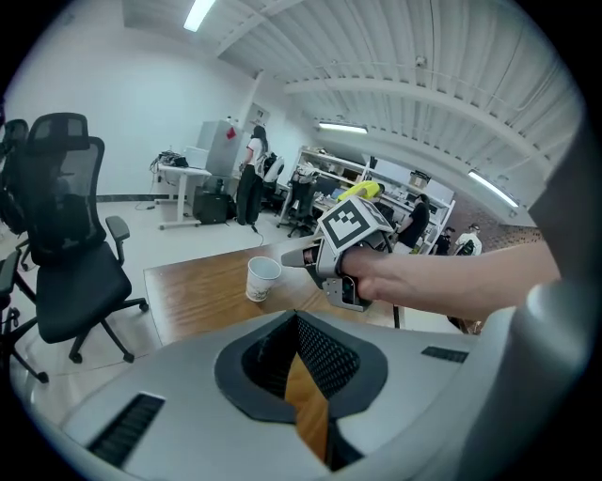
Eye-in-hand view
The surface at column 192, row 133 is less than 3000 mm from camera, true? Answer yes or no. yes
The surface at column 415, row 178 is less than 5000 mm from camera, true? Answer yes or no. yes
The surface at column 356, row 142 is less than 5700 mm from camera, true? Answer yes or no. yes
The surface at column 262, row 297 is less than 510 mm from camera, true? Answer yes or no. yes
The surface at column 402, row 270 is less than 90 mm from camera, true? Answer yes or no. no
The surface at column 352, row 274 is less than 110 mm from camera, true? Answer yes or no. no
